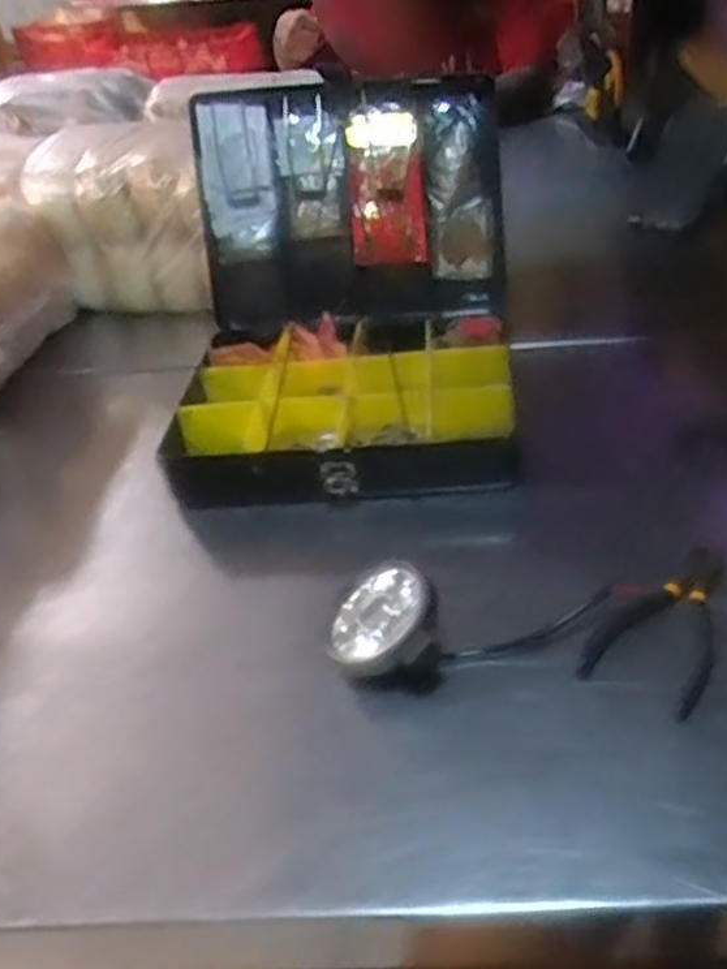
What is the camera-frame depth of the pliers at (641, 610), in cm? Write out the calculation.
Edge pixels: (576, 675), (720, 557)
True span across the view ≈ 12.5 cm
Apparent span = sqrt((720 - 576)^2 + (675 - 557)^2) = 186 px
Focal length ≈ 870 px
Depth = focal length * true span / apparent span = 870 * 12.5 / 186 = 58.5 cm
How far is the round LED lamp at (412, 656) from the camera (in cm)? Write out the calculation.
Edge pixels: (328, 653), (645, 588)
True span across the view ≈ 21.9 cm
Apparent span = sqrt((645 - 328)^2 + (653 - 588)^2) = 324 px
Depth = focal length * true span / apparent span = 870 * 21.9 / 324 = 58.8 cm
